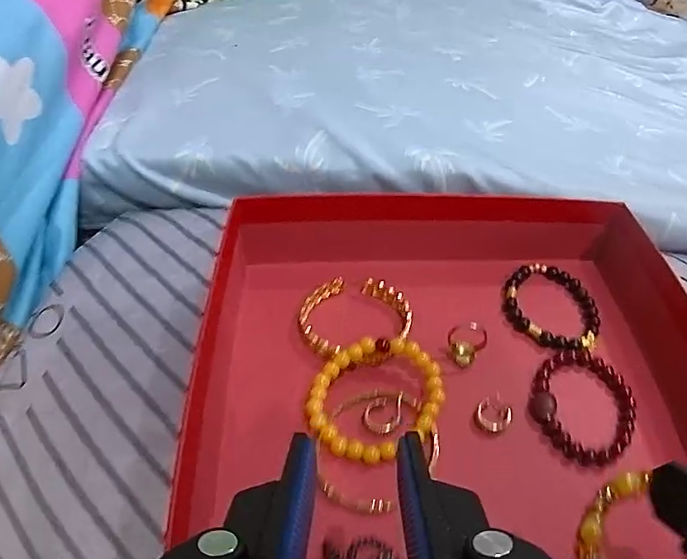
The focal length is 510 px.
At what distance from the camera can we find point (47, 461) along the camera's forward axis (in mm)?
205

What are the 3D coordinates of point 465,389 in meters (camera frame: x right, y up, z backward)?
(0.060, -0.053, -0.241)

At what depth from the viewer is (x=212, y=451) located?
0.201 metres

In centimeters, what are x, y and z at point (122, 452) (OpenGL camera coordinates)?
(-10.4, -7.9, -21.2)

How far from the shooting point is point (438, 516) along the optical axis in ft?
0.275

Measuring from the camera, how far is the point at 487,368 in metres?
0.250

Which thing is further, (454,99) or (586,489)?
(454,99)

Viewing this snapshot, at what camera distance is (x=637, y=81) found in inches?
19.86

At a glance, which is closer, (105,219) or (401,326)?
(401,326)

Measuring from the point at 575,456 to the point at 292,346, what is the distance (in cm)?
15.1

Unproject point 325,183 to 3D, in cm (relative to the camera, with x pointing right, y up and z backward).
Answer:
(-1.2, 6.4, -33.5)

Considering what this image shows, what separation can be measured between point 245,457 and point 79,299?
0.158 metres

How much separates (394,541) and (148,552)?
10.3 cm

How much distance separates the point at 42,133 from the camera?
0.309 metres

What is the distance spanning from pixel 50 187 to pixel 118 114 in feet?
0.353

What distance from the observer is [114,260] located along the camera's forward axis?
31.5 cm

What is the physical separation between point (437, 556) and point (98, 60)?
1.517ft

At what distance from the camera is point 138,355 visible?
10.08 inches

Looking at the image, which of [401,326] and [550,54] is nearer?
[401,326]

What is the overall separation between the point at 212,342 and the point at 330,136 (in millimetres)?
189

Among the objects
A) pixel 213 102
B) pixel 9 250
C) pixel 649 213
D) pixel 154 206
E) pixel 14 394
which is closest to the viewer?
pixel 14 394

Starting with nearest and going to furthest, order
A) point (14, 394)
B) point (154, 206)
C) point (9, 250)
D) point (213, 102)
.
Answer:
point (14, 394)
point (9, 250)
point (154, 206)
point (213, 102)

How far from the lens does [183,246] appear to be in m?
0.323
